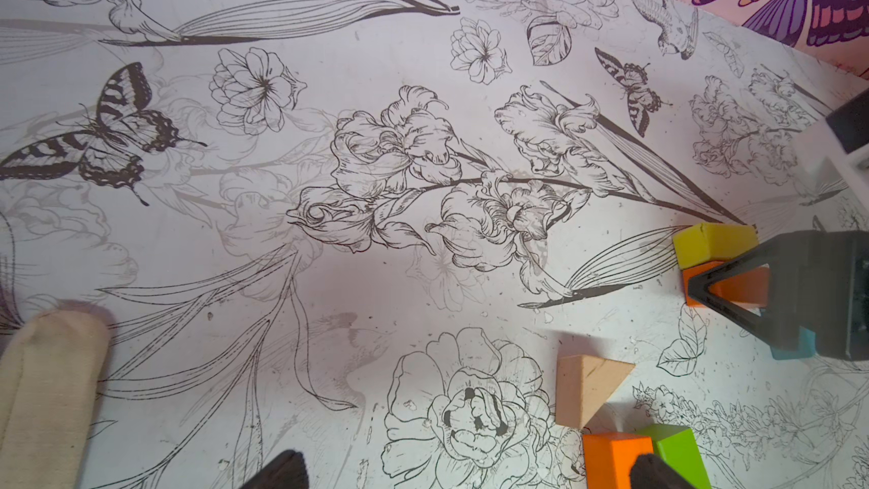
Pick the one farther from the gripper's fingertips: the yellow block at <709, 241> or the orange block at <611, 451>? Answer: the yellow block
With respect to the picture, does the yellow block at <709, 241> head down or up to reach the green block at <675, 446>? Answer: down
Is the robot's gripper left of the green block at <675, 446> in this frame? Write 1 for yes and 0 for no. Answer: 1
